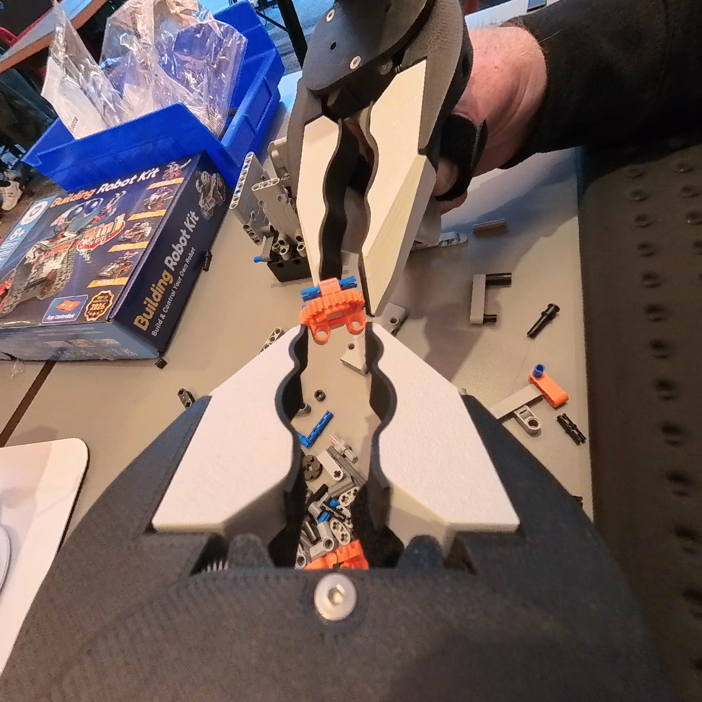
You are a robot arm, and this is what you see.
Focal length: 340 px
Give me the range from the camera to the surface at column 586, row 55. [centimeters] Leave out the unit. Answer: 19.2
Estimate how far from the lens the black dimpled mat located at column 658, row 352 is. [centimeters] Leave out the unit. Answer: 17.3
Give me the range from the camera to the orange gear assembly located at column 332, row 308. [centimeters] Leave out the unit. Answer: 13.8
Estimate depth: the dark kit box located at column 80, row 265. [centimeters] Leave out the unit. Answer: 32.7
